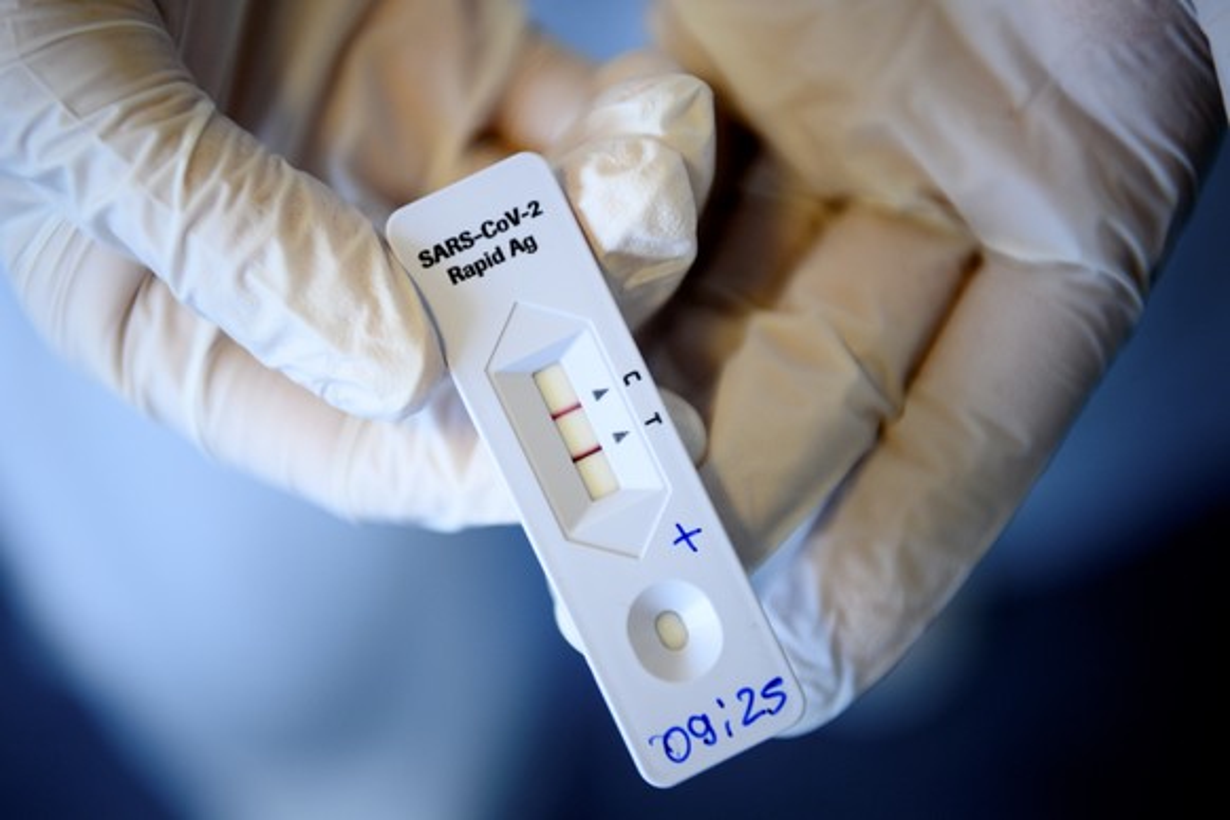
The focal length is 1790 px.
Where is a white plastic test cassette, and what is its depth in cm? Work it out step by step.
Position in the image: (597, 472)
Opposite edges: (461, 184), (732, 755)
Apparent span = sqrt((732 - 461)^2 + (755 - 184)^2) = 632 px
Actual span: about 6.8 cm
Depth = focal length * actual span / apparent span = 1790 * 6.8 / 632 = 19.3 cm
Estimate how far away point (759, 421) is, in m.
0.21
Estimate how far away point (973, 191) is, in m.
0.22
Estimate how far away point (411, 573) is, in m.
0.26
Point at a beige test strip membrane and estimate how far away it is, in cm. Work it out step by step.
Position in the image: (575, 432)
Opposite edges: (546, 368), (607, 495)
Apparent span = sqrt((607 - 546)^2 + (495 - 368)^2) = 141 px
Actual span: about 1.5 cm
Depth = focal length * actual span / apparent span = 1790 * 1.5 / 141 = 19.0 cm
